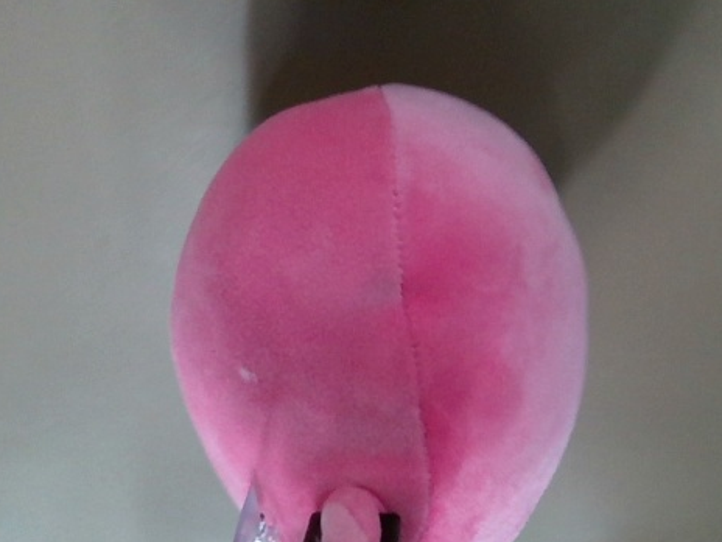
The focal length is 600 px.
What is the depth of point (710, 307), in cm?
35.9
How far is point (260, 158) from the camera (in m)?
0.172
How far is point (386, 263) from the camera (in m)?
0.165
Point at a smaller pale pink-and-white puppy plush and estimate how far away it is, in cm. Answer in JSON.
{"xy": [382, 295], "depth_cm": 16.5}
